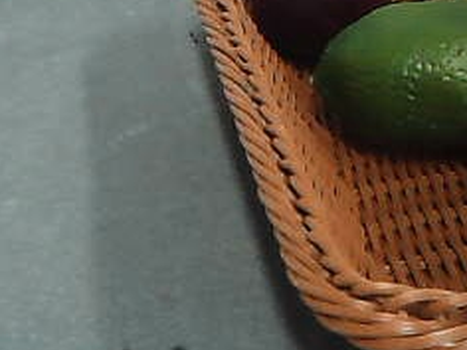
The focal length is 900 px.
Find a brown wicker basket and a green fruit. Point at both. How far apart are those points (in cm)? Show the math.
Brown wicker basket: at (390, 250), depth ≈ 29.8 cm
Green fruit: at (422, 76), depth ≈ 30.9 cm
Difference across the image ≈ 6.0 cm
Depth difference = 30.9 - 29.8 = 1.1 cm
Total distance = sqrt(difference across the image^2 + depth difference^2) = sqrt(6.0^2 + 1.1^2) = 6.1 cm
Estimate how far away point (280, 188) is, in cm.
25.2
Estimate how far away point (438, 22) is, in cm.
31.6
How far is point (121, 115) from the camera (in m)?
0.423
